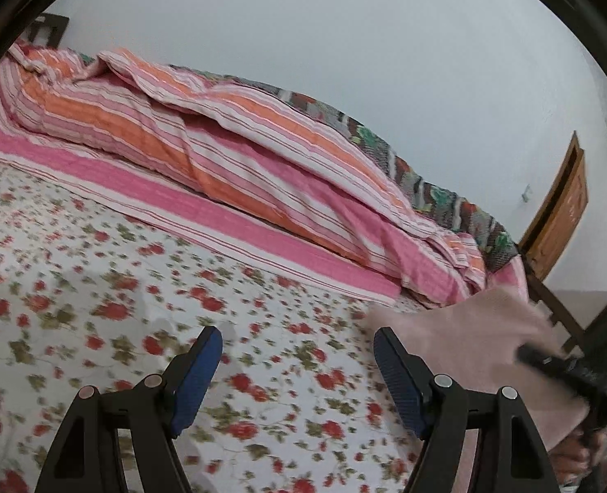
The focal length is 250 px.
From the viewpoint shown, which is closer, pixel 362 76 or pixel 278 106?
pixel 278 106

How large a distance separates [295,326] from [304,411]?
0.117 m

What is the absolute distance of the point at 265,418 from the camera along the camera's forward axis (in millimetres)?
160

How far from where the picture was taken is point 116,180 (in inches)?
11.76

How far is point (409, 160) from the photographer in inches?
27.29

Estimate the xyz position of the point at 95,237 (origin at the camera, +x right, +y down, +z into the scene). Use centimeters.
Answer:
(-22.9, -1.5, 20.9)

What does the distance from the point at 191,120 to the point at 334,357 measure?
1.302 ft

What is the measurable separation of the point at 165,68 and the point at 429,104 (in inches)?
27.84

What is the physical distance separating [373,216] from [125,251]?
39.8cm

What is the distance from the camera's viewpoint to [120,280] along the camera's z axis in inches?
7.56

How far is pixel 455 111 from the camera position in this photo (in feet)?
2.105

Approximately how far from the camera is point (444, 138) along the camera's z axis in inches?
26.93

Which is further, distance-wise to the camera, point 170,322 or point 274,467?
point 170,322

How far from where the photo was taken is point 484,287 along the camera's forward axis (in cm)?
60.4

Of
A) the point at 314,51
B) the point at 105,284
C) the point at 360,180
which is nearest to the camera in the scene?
the point at 105,284

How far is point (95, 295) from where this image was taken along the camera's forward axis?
0.159 meters

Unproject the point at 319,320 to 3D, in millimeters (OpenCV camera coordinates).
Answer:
(21, 98, 325)

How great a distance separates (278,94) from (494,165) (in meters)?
0.902

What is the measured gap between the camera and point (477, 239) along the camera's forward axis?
24.85 inches

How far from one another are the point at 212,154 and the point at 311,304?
0.884 feet

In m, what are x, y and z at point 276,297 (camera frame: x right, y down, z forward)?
(-0.034, 0.065, 0.320)

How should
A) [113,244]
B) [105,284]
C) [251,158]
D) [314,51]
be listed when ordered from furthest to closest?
[314,51]
[251,158]
[113,244]
[105,284]

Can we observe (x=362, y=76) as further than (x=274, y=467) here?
Yes
